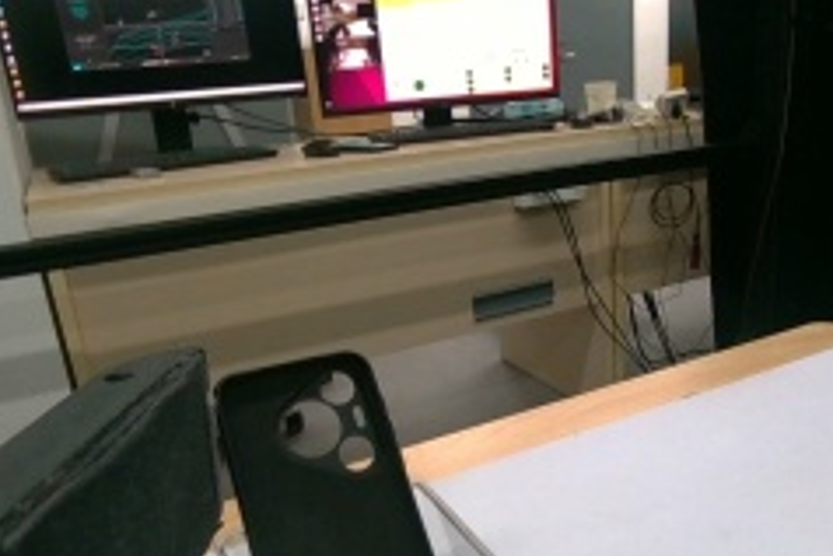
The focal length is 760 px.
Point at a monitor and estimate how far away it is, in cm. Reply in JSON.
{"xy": [432, 22], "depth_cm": 179.3}
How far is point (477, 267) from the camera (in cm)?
166.8
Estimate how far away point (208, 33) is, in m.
1.64
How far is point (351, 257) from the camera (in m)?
1.53
